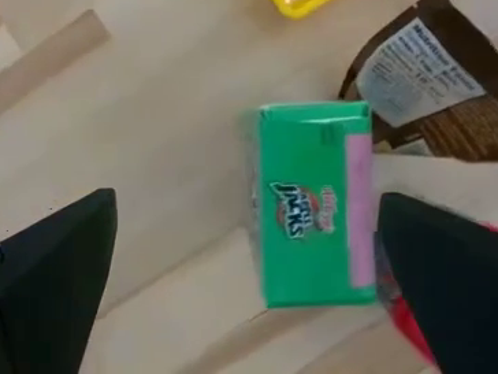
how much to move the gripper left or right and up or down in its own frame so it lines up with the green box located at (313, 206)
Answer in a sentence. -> The alignment correction needed for the green box located at (313, 206) in the gripper's own frame is 2.6 cm right and 2.1 cm down.
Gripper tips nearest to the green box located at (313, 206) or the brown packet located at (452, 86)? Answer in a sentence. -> From the fingertips, the nearer of the green box located at (313, 206) and the brown packet located at (452, 86) is the green box.
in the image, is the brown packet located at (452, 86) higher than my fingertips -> Yes.
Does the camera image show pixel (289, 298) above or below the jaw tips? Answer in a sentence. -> Pixel (289, 298) appears below the jaw tips in the camera image.
